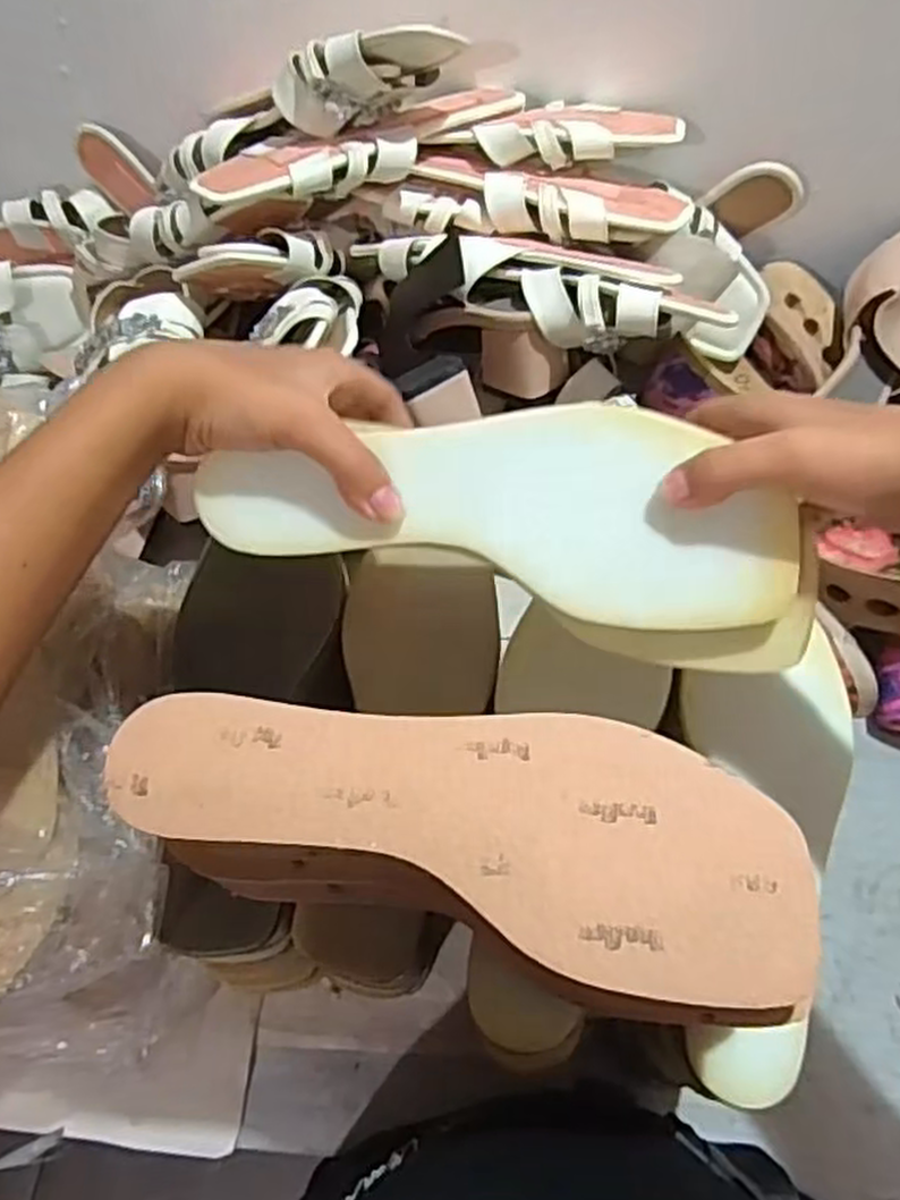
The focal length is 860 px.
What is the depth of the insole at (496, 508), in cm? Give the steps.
Edge pixels: (198, 466), (797, 586)
Physical size ≈ 24.2 cm
Size in pixels = sqrt((797 - 198)^2 + (586 - 466)^2) = 611 px
Depth = focal length * physical size / size in pixels = 860 * 24.2 / 611 = 34.1 cm
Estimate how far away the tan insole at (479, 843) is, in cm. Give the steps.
Edge pixels: (120, 726), (820, 956)
Physical size ≈ 25.2 cm
Size in pixels = sqrt((820 - 120)^2 + (956 - 726)^2) = 737 px
Depth = focal length * physical size / size in pixels = 860 * 25.2 / 737 = 29.4 cm
